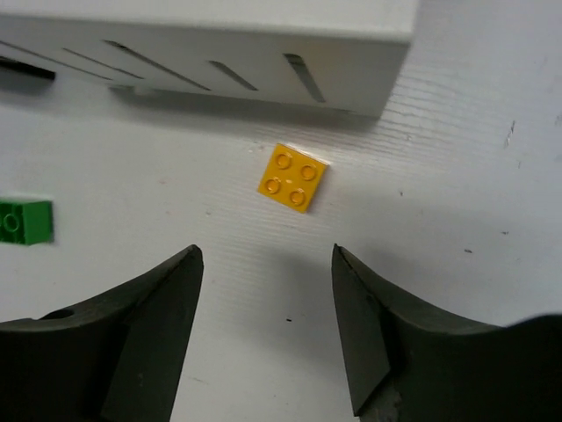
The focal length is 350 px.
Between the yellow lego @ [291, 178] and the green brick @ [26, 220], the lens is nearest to the yellow lego.
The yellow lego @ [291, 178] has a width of 3.1cm.
